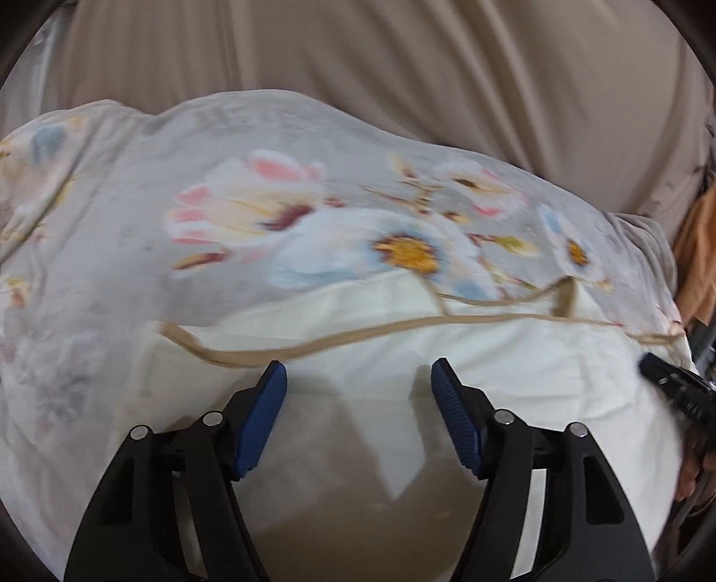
Prompt: From where the camera is, is pixel (270, 317) the more distant one compared to pixel (234, 147)? Write 1 for yes and 0 for no.
Response: 0

Prompt: I want to know how far pixel (375, 229) is from the camera.
Response: 293 millimetres

Prompt: Estimate depth: pixel (341, 118).
Response: 398 millimetres

Prompt: Kindly provide the distance between pixel (341, 118) and pixel (401, 371).
Response: 425 millimetres

Prompt: pixel (401, 371) further than 70 millimetres from cam
Write 1 for yes and 0 for no.
Response: 1

